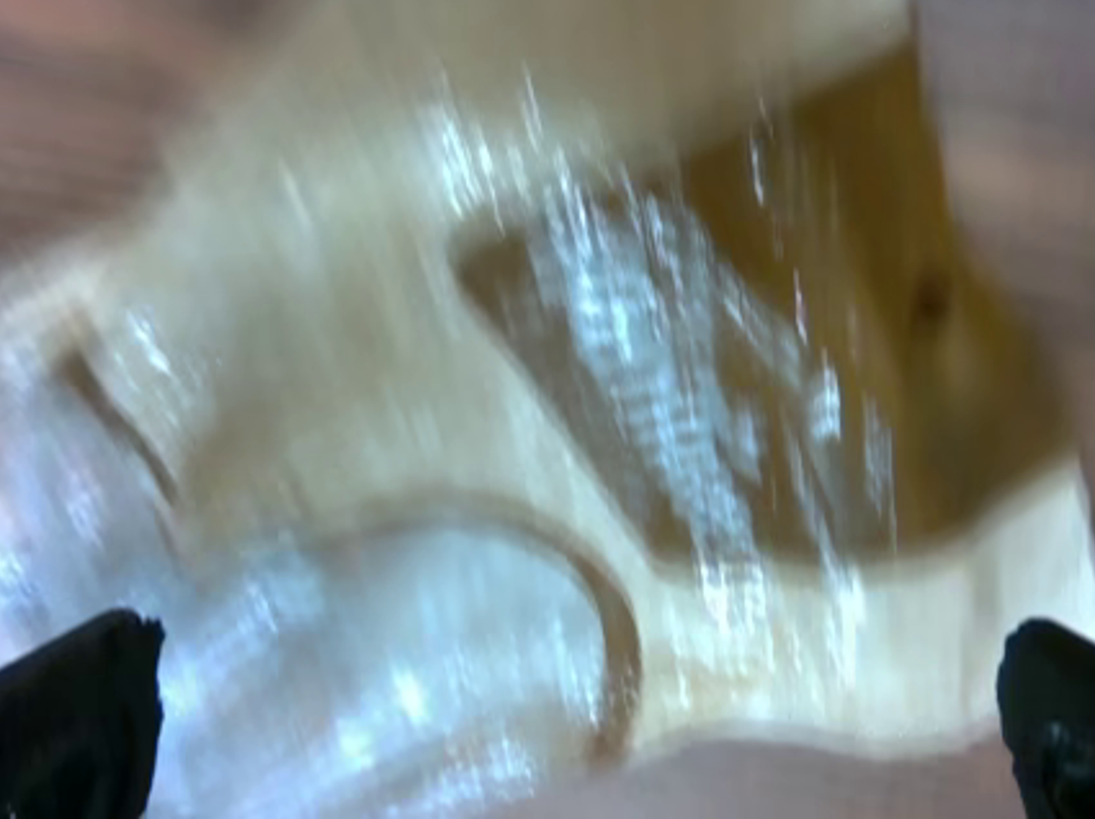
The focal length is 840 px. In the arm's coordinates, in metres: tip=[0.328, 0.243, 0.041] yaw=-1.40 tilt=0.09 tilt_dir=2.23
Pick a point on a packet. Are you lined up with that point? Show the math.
Packet: at (635, 382)
Spot straight below the gripper: (624, 439)
Offset right in the image ≈ 0.001 m
Offset up in the image ≈ 0.011 m
Image right, in the arm's axes = (cos(yaw), sin(yaw)) = (cos(-1.40), sin(-1.40)) = (0.170, -0.985)
Image up, in the arm's axes = (-sin(yaw), cos(yaw)) = (0.985, 0.170)
Move = offset right · image right + offset up · image up = 0.001 · (0.170, -0.985) + 0.011 · (0.985, 0.170) = (0.011, 0.001) m
Target = tip + move = (0.328, 0.243) + (0.011, 0.001) = (0.339, 0.244) m
Distance to move = √(0.011² + 0.001²) = 0.011 m
Lined up (within 0.02 m)? 0.011 < 0.02, so yes
